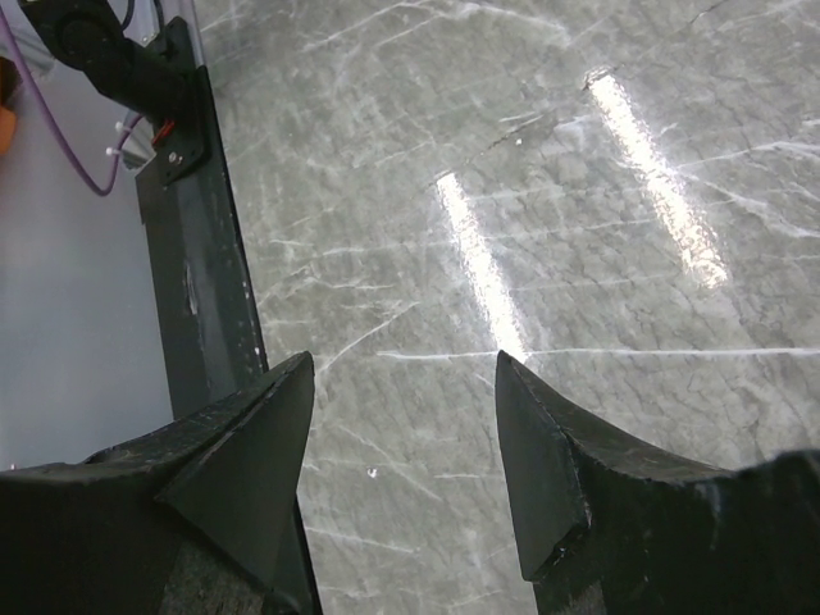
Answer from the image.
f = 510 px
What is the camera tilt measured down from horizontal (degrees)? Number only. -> 58
